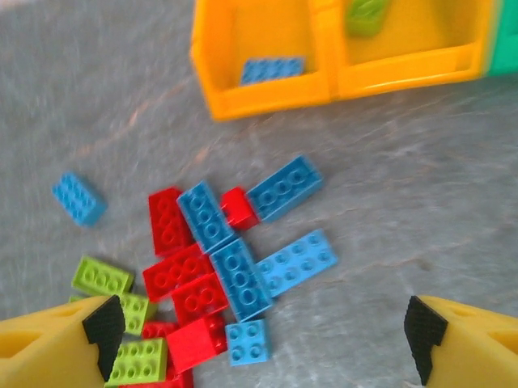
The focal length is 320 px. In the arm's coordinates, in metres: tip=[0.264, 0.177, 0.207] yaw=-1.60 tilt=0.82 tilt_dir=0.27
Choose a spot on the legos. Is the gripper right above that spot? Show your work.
Legos: pixel (217, 265)
Spot straight below the gripper: (333, 300)
Error right in the picture: about -0.096 m
Error up in the picture: about 0.030 m
Picture right, in the arm's axes = (cos(yaw), sin(yaw)) = (cos(-1.60), sin(-1.60)) = (-0.029, -1.000)
Picture up, in the arm's axes = (-sin(yaw), cos(yaw)) = (1.000, -0.029)
Move = error right * picture right + error up * picture up = -0.096 * (-0.029, -1.000) + 0.030 * (1.000, -0.029) = (0.033, 0.095) m
Goal = tip + move = (0.264, 0.177) + (0.033, 0.095) = (0.297, 0.272) m
Length of the move = sqrt(0.033^2 + 0.095^2) = 0.101 m
Lined up (within 0.02 m)? 0.101 >= 0.02, so no
